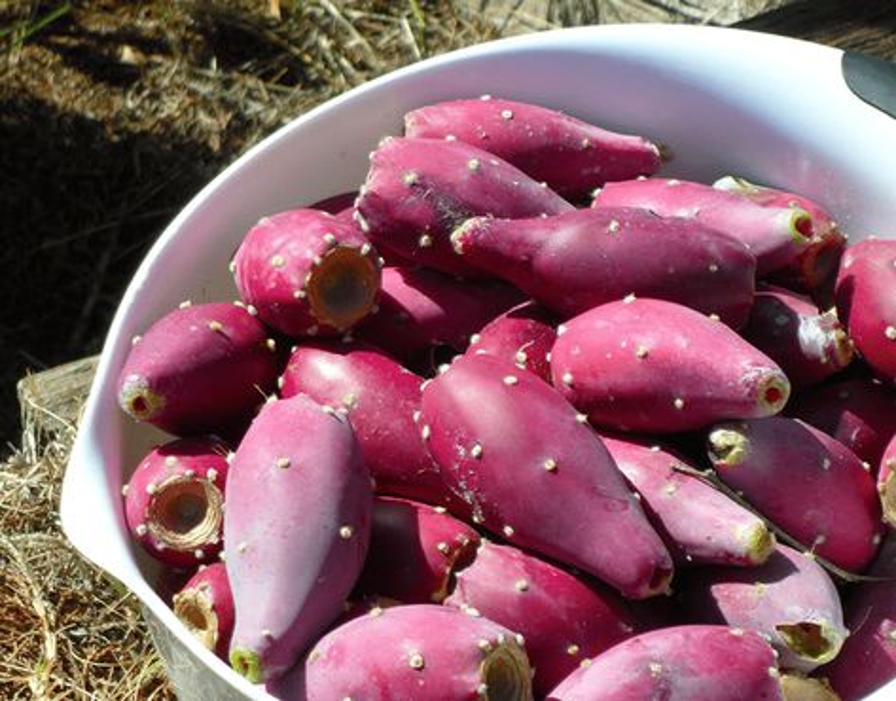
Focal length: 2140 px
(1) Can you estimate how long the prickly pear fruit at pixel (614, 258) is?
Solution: About 0.08 metres.
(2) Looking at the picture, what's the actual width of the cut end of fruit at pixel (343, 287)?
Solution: About 0.02 metres.
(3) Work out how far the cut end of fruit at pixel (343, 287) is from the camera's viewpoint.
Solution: About 0.54 metres.
